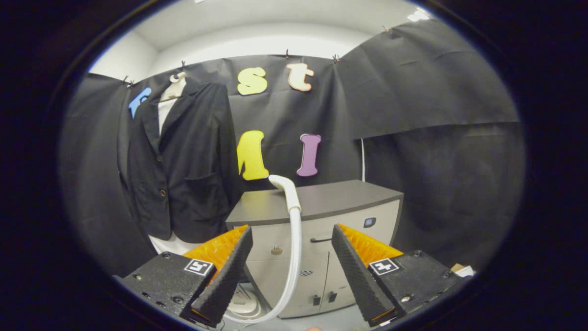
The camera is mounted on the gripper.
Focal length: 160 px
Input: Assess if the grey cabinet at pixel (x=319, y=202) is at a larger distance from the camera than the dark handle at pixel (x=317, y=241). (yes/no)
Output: Yes.
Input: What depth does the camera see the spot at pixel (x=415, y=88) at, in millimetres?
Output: Roughly 469 mm.
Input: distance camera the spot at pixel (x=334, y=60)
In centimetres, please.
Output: About 99.2 cm.
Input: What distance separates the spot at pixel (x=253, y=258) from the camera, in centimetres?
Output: I'd say 35.6 cm.
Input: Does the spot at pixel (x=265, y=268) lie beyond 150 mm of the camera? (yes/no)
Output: Yes.
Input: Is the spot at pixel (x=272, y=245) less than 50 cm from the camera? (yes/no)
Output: Yes.
